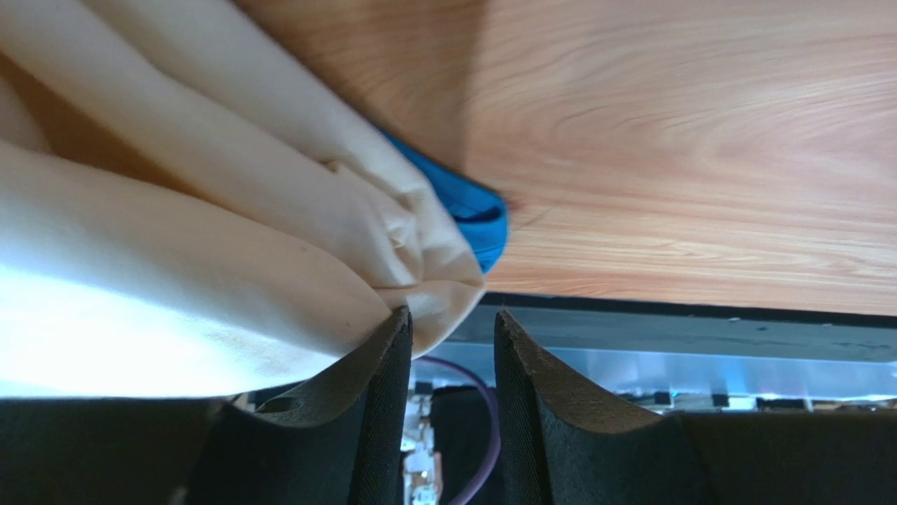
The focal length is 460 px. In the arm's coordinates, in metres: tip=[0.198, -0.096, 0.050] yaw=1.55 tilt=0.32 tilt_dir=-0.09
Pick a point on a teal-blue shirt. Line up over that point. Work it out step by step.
Teal-blue shirt: at (476, 226)
Going straight down, the gripper lands at: (454, 269)
Offset right in the image ≈ 0.007 m
Offset up in the image ≈ -0.009 m, after correcting for the viewing angle (in raw pixels, the point is above the landing spot)
Image right, in the arm's axes = (cos(yaw), sin(yaw)) = (cos(1.55), sin(1.55)) = (0.021, 1.000)
Image up, in the arm's axes = (-sin(yaw), cos(yaw)) = (-1.000, 0.021)
Move = offset right × image right + offset up × image up = 0.007 × (0.021, 1.000) + (-0.009) × (-1.000, 0.021) = (0.009, 0.007) m
Target = tip + move = (0.198, -0.096) + (0.009, 0.007) = (0.207, -0.089) m
Length of the move = √(0.009² + 0.007²) = 0.011 m
Lined up before the move (within 0.02 m)? 0.011 < 0.02, so yes
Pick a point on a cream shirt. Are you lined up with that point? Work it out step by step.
Cream shirt: at (211, 263)
Going straight down, the gripper lands at: (454, 269)
Offset right in the image ≈ -0.047 m
Offset up in the image ≈ 0.061 m
Image right, in the arm's axes = (cos(yaw), sin(yaw)) = (cos(1.55), sin(1.55)) = (0.021, 1.000)
Image up, in the arm's axes = (-sin(yaw), cos(yaw)) = (-1.000, 0.021)
Move = offset right × image right + offset up × image up = -0.047 × (0.021, 1.000) + 0.061 × (-1.000, 0.021) = (-0.062, -0.046) m
Target = tip + move = (0.198, -0.096) + (-0.062, -0.046) = (0.136, -0.142) m
Length of the move = √((-0.062)² + (-0.046)²) = 0.077 m
Lined up (within 0.02 m)? 0.077 ≥ 0.02, so no
